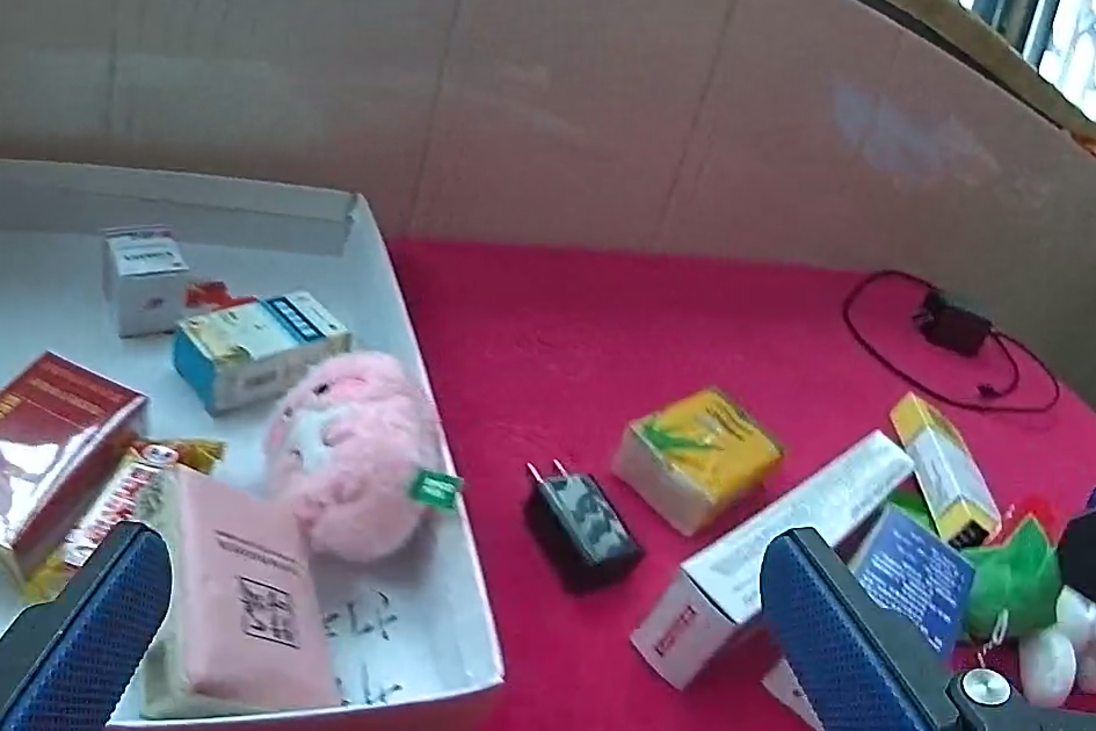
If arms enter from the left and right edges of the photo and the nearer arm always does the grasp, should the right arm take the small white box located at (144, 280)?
no
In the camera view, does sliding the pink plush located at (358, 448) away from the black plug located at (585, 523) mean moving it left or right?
left
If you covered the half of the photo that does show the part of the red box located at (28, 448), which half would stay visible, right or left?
right
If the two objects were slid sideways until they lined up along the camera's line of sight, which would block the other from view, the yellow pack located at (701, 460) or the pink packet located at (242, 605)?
the pink packet
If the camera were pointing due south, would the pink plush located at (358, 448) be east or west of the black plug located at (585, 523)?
east
